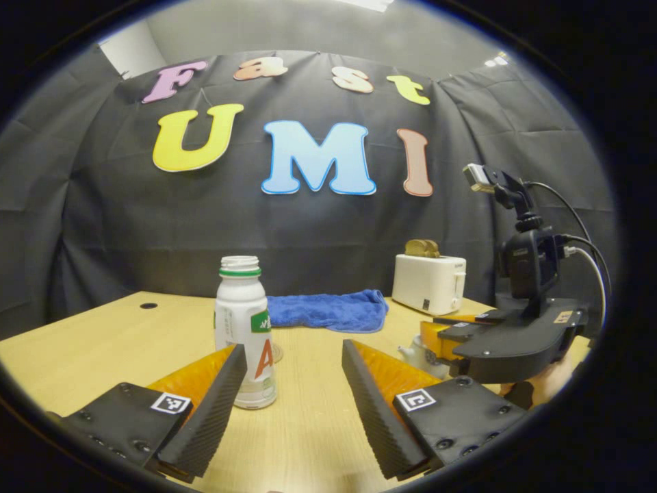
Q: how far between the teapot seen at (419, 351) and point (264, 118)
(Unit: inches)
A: ~33.0 in
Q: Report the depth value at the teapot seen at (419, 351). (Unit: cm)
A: ~24.0 cm
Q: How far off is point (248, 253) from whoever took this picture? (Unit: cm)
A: ~62.4 cm
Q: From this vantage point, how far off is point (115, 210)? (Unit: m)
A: ~0.493 m
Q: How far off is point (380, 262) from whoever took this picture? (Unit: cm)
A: ~73.1 cm
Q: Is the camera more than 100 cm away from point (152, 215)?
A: No
